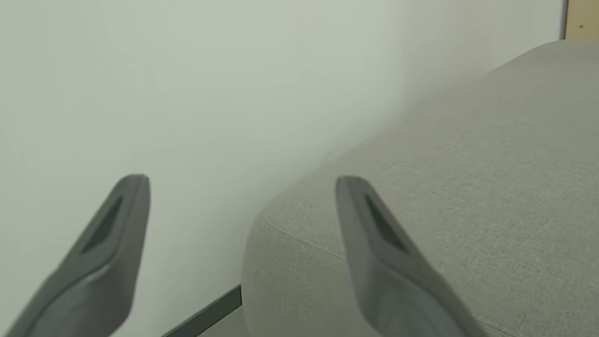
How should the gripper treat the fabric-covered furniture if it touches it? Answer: Press gently and avoid dragging the fingertips, so the fabric doesn't snag.
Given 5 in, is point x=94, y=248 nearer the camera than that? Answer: Yes.
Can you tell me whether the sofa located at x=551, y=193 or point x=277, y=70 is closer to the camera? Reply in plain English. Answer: That would be the sofa located at x=551, y=193.
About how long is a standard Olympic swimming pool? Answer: 50 metres
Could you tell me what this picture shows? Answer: Two grey gripper fingers reach into view in front of a rounded, grey fabric-covered piece of furniture that stands by a plain white wall.
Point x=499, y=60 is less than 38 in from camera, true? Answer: No.
